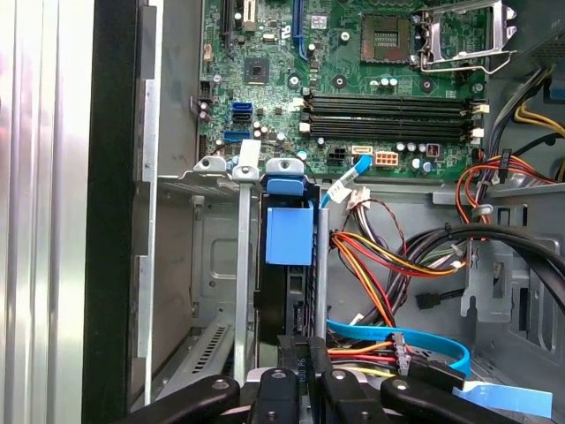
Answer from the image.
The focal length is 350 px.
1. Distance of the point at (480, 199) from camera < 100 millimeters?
no
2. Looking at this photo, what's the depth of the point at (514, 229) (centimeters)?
Close to 22.9 centimeters.
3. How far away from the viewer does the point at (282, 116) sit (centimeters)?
Maybe 29.9 centimeters.
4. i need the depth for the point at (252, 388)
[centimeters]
Roughly 11.1 centimeters from the viewpoint.
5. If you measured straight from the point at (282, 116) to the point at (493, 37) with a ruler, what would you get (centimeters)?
The distance is about 18.0 centimeters.
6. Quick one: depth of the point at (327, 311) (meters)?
I'd say 0.312 meters.
